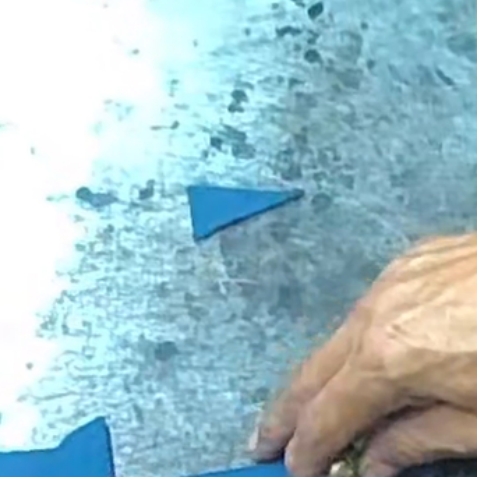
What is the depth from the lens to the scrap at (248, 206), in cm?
48.8
